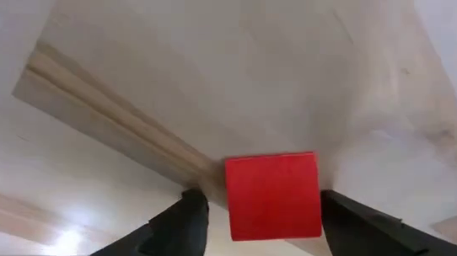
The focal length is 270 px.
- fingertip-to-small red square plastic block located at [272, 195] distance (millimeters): 19
